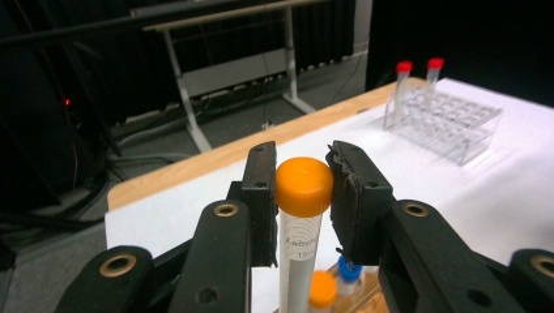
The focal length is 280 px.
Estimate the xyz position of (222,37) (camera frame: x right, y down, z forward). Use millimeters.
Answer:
(-376, -831, 1959)

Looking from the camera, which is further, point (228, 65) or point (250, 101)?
point (250, 101)

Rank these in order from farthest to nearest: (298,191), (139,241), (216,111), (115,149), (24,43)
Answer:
(216,111), (115,149), (24,43), (139,241), (298,191)

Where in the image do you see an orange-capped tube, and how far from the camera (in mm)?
(301, 221), 95 mm

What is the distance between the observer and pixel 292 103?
6.839 feet

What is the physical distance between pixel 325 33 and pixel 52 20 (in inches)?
76.18

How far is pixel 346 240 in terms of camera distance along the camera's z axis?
81mm

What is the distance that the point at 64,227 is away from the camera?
122.5 centimetres

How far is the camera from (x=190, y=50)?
75.27 inches

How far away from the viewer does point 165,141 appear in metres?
1.841

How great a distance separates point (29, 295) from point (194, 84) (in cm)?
126.4

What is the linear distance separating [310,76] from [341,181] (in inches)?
100.69

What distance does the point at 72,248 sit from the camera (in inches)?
47.48

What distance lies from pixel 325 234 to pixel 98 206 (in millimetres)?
1400

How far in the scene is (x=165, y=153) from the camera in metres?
1.723

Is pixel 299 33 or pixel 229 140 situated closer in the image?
pixel 229 140

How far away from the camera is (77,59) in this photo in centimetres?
128.4

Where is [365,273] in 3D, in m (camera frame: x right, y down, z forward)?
(0.069, 0.092, 0.222)
